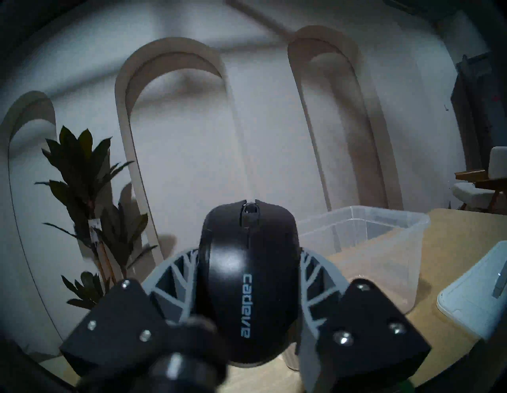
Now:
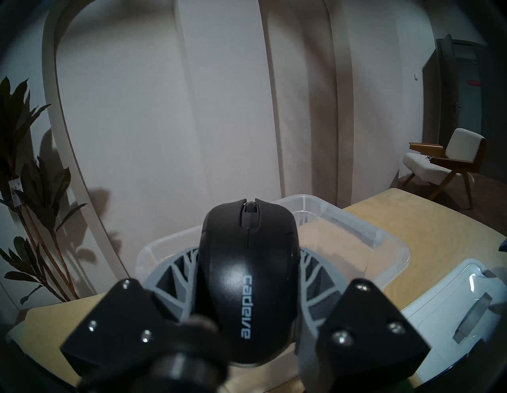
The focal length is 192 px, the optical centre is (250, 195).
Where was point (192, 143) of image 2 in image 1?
[246, 193]
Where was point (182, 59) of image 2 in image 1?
[236, 126]
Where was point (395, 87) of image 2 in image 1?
[428, 121]
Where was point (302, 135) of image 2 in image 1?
[346, 179]
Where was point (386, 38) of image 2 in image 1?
[409, 77]
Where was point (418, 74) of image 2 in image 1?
[448, 104]
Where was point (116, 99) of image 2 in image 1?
[185, 160]
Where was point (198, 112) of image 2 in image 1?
[252, 167]
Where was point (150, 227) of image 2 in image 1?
hidden
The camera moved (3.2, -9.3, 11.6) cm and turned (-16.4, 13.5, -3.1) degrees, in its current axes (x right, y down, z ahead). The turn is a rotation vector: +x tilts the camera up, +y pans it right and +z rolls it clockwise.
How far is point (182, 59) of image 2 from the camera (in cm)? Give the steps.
In image 1: (236, 126)
Lens distortion: too large to triangulate
Depth ≈ 109.5 cm
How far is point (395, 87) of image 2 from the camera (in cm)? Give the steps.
In image 1: (428, 121)
Lens distortion: too large to triangulate
Depth ≈ 174.7 cm
